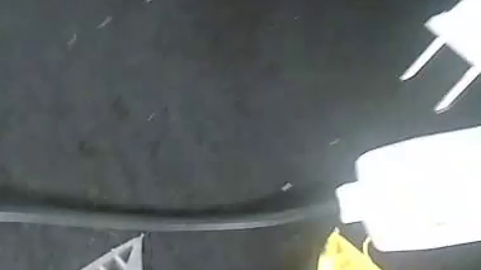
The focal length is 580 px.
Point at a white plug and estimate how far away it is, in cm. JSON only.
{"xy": [470, 184], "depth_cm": 16.4}
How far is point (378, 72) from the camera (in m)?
0.17
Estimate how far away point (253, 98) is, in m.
0.17
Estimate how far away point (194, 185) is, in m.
0.18
